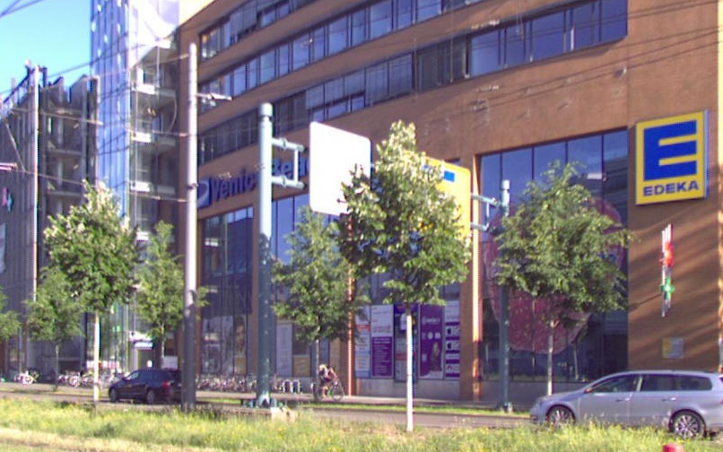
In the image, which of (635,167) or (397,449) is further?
(635,167)

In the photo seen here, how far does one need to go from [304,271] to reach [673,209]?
13831 millimetres

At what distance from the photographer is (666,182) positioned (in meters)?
33.7

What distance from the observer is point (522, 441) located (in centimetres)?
1540

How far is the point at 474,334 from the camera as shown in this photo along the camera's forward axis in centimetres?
3851

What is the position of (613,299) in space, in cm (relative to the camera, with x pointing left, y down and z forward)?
(-799, 234, 2893)

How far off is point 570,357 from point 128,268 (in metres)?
18.6

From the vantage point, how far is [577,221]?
96.8ft

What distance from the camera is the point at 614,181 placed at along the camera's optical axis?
39231mm

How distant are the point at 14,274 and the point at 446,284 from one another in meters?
60.8

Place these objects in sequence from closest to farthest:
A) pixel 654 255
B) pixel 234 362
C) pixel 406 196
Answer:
1. pixel 406 196
2. pixel 654 255
3. pixel 234 362

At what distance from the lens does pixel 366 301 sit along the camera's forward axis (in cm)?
3615

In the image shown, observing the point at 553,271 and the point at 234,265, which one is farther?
the point at 234,265

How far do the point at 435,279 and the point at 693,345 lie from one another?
1854cm

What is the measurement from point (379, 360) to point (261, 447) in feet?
86.8

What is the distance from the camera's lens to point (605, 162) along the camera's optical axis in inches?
1418

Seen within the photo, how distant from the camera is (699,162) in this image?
3307cm

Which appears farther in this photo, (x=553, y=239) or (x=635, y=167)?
(x=635, y=167)

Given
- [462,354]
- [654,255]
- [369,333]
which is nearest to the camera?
[654,255]

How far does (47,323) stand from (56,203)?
76.8ft

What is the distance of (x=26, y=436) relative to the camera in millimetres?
19053

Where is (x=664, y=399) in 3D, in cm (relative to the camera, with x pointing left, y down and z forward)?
(-631, 354, 1877)

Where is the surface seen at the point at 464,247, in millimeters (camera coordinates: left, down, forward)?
(-1975, 447, 17587)
